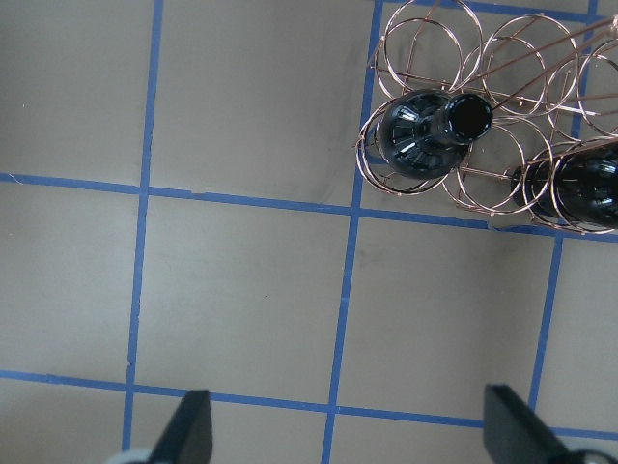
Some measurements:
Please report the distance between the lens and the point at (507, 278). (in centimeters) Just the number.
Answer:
51.9
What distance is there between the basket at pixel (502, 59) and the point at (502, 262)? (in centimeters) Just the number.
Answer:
22.7
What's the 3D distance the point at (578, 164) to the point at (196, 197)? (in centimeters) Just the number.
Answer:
38.4
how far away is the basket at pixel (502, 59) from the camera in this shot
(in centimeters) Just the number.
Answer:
49.6
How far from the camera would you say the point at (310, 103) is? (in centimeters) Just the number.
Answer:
50.3
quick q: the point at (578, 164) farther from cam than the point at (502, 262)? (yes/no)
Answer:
no
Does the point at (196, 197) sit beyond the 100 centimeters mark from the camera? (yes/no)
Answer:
no
